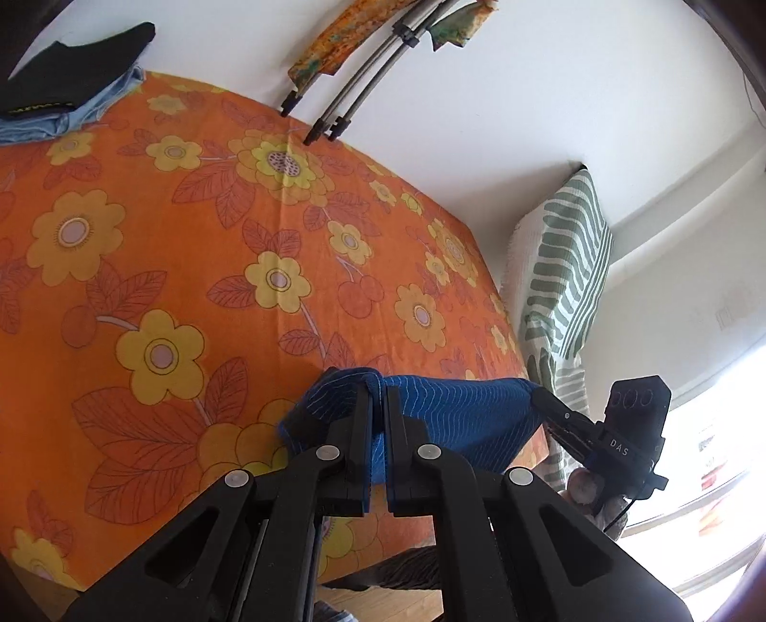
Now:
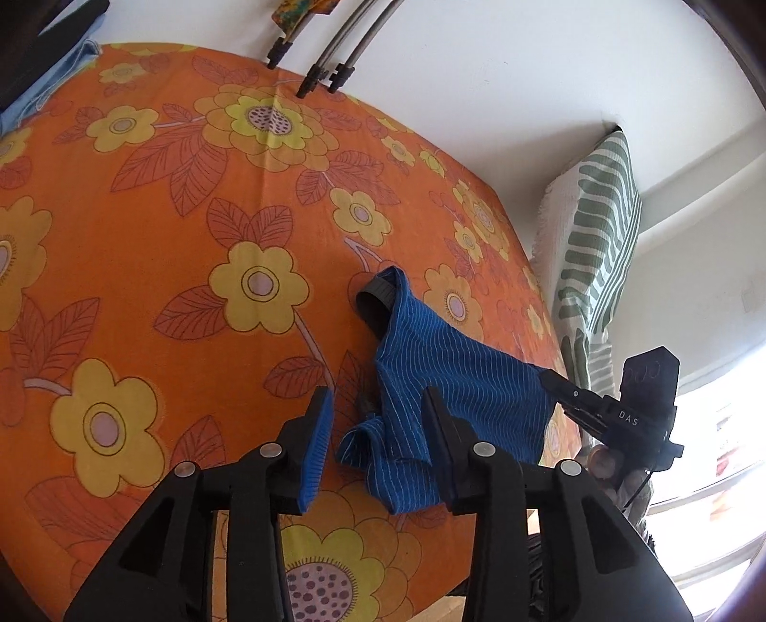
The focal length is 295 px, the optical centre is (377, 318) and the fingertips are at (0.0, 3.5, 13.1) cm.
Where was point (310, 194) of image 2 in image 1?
[313, 223]
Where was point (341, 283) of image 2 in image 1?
[333, 287]
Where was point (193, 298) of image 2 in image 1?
[233, 282]
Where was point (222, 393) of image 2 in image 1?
[250, 344]
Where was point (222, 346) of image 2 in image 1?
[252, 315]
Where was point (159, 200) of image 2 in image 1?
[209, 214]
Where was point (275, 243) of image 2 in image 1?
[288, 255]
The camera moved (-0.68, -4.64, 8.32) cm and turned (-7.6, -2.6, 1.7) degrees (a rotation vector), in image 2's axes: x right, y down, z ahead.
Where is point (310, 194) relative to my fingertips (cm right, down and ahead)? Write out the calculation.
Match in image 1: (313, 223)
Lens distortion: too large to triangulate
Depth by eye ~ 24.1 cm
Right of the camera ~ -5.9 cm
Down from the camera ~ -11.0 cm
From the fingertips = (right, down, depth) - fingertips = (-5.9, -11.0, 24.1) - (0.0, 3.5, 13.1) = (-5.9, -14.5, 11.0) cm
Between the fingers? no
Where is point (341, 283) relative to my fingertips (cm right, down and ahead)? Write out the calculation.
Match in image 1: (333, 287)
Lens distortion: small
With the camera's turn undone = (333, 287) rotated by (7.6, 2.6, -1.7) degrees = (344, 248)
Shift in y = 248 - 283 = -35 px
Pixels from centre = 248 - 318 = -70 px
Depth = (focal length * move down - pixels from centre * move ahead) / shift = (295 * (-4.64) - (-70) * 8.32) / (-35) = (-1368.8 - (-582.4)) / (-35) = -786.4 / (-35) = 22.5 cm
Right of the camera = (x - centre x) * depth / focal length = (341 - 377) * 22.5 / 295 = -2.7 cm
Down from the camera = (y - centre y) * depth / focal length = (283 - 318) * 22.5 / 295 = -2.7 cm
From the fingertips = (right, down, depth) - fingertips = (-2.7, -2.7, 22.5) - (0.0, 3.5, 13.1) = (-2.7, -6.2, 9.4) cm
Between the fingers? no
